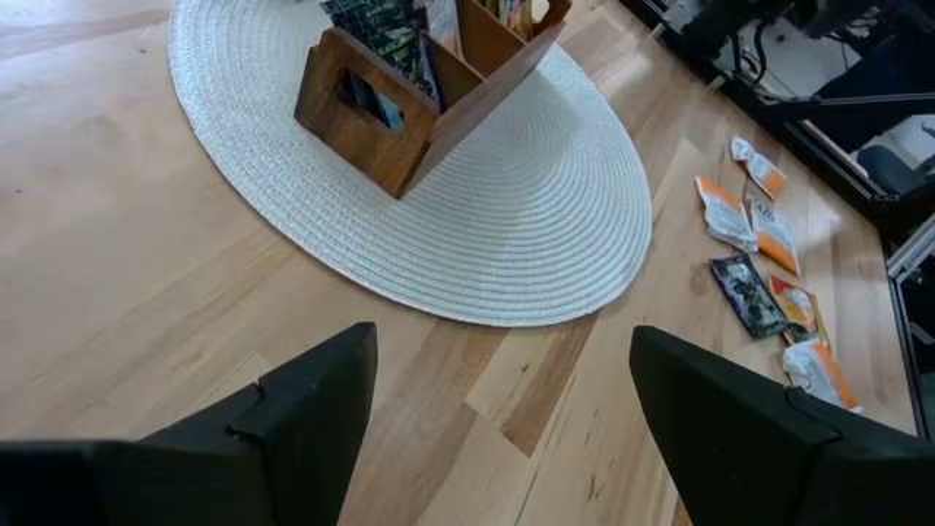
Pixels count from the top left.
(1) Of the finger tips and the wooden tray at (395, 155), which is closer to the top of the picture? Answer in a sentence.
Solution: The wooden tray at (395, 155) is nearer the top of the picture than the finger tips.
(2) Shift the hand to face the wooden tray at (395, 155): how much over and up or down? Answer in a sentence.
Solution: In the plane at right angles to the fingers, the tool must move to align with the wooden tray by 5.3 cm left and 2.4 cm up.
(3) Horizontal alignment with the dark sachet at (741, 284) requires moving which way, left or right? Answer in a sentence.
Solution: Relative to the gripper, the dark sachet at (741, 284) is on the right.
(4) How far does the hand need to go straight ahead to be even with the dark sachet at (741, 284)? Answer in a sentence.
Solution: Moving straight along its axis, the tool tip reaches the level of the dark sachet at (741, 284) after 28.2 cm.
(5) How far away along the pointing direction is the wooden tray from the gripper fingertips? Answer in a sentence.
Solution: Moving straight along its axis, the tool tip reaches the level of the wooden tray after 17.4 cm.
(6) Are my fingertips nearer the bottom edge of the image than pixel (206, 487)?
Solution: No.
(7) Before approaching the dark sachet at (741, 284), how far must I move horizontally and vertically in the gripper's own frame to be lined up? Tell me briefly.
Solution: You'd move 22.3 cm right and 9.7 cm down.
